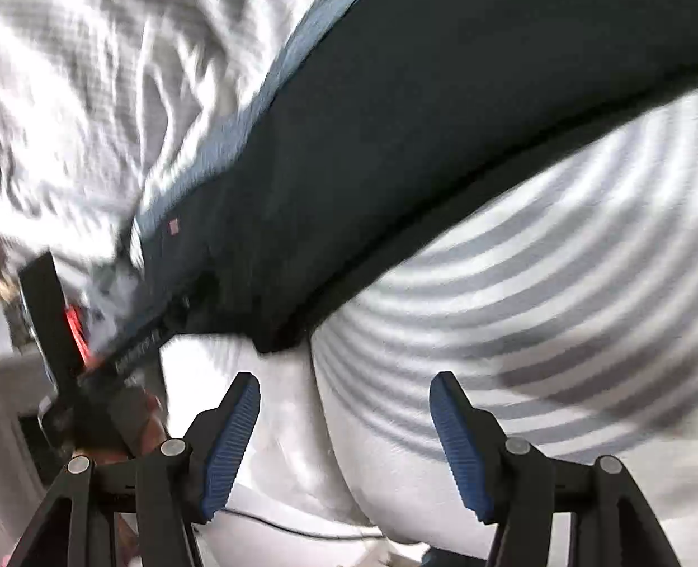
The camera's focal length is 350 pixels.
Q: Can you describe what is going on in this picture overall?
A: A dark garment lies diagonally across a pale surface with curved grey stripes, next to some rumpled light fabric. Two black gripper fingers with blue ridged pads reach in from the bottom edge. Another black device is partly visible on the left.
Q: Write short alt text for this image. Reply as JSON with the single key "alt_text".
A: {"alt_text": "Gripper fingers with blue pads in front of a dark garment on a pale, striped surface"}
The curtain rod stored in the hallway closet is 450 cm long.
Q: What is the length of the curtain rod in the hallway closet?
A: 450 cm
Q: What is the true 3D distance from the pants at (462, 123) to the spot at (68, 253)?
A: 0.909 m
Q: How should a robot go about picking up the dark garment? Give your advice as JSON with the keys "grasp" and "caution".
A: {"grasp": "Pinch a fold or edge of the fabric firmly between the fingers and lift slowly", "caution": "Avoid catching the light fabric beside it or bumping the black device on the left"}
